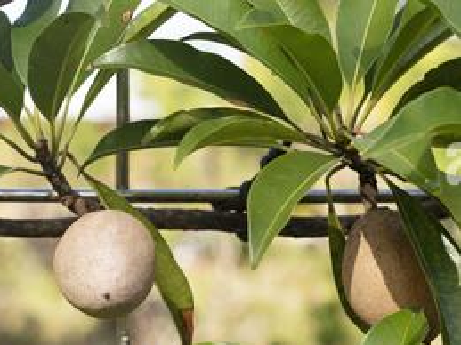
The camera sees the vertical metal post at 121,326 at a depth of 131.9 cm.
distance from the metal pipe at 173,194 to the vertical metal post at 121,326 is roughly 9.1 cm
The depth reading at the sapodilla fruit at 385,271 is 118.4 cm.
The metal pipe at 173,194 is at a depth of 129.3 cm.
